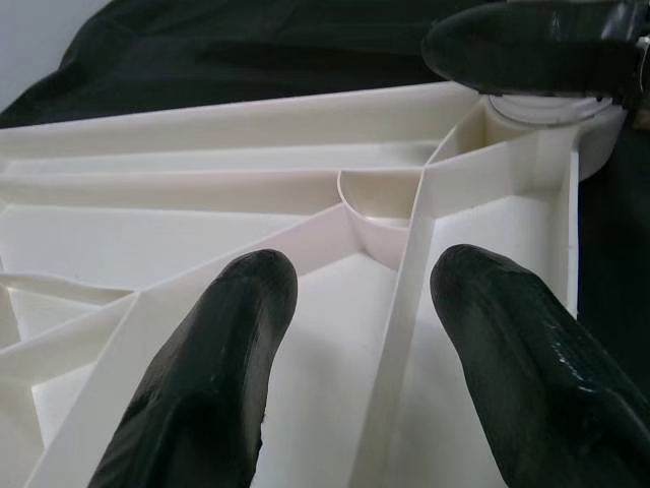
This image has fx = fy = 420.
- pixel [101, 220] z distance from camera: 26.2 cm
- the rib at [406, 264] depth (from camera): 15.2 cm
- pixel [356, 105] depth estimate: 20.8 cm
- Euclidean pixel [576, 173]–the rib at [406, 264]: 7.2 cm
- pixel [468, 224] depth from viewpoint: 17.0 cm
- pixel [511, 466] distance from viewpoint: 6.8 cm
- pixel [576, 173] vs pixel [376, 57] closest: pixel [576, 173]
